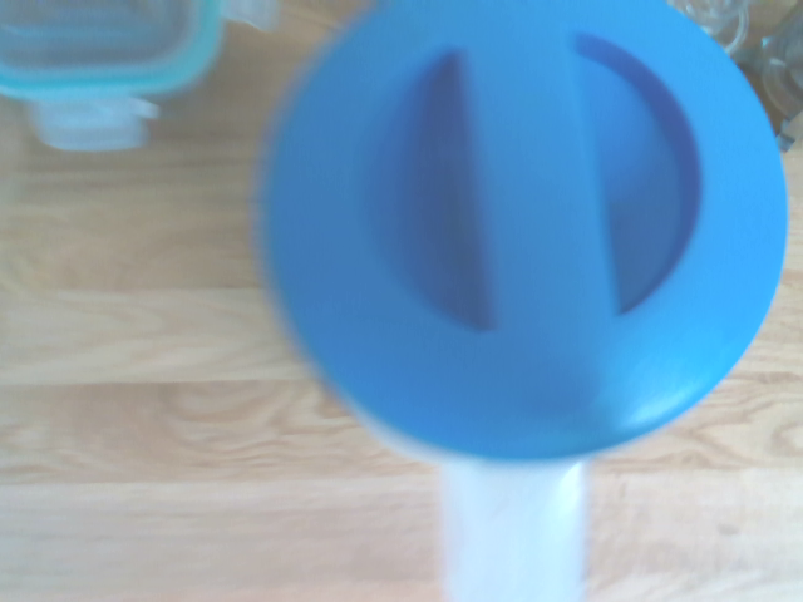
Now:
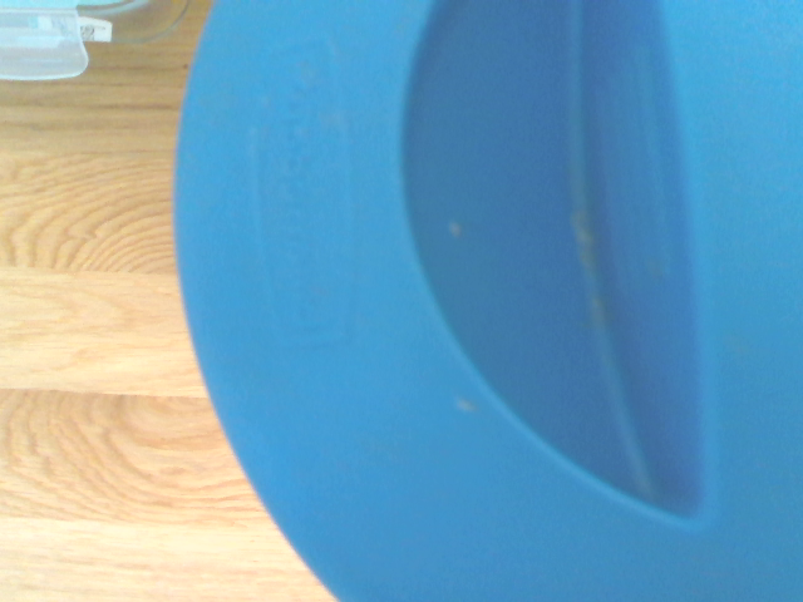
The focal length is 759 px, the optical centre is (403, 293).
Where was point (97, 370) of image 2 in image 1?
[148, 365]
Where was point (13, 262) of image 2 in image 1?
[76, 287]
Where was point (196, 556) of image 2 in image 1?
[232, 504]
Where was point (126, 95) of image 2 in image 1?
[160, 155]
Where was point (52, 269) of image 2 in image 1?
[109, 290]
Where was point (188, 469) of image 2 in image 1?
[223, 437]
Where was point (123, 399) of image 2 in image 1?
[170, 386]
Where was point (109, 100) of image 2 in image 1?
[147, 160]
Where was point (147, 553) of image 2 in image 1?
[194, 504]
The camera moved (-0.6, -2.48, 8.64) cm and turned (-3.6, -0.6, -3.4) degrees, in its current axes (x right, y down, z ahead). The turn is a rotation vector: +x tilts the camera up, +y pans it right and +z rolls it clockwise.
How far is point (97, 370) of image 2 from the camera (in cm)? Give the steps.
In image 1: (148, 365)
Lens distortion: small
Corrected for the turn = (148, 365) rotated by (3.6, 0.6, 3.4) degrees = (155, 302)
Parallax in y = 302 − 370 = -68 px
Pixels from centre = 302 − 293 = 9 px
Depth = (focal length × move down − pixels from centre × move ahead) ÷ parallax = (759 × (-2.48) − 9 × 8.64) ÷ (-68) = (-1882.32 − 77.76) ÷ (-68) = -1960.08 ÷ (-68) = 28.8 cm
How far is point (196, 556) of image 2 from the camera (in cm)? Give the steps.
In image 1: (232, 504)
Lens distortion: small
Corrected for the turn = (232, 504) rotated by (3.6, 0.6, 3.4) degrees = (232, 443)
Parallax in y = 443 − 556 = -113 px
Pixels from centre = 443 − 293 = 150 px
Depth = (focal length × move down − pixels from centre × move ahead) ÷ parallax = (759 × (-2.48) − 150 × 8.64) ÷ (-113) = (-1882.32 − 1296) ÷ (-113) = -3178.32 ÷ (-113) = 28.1 cm
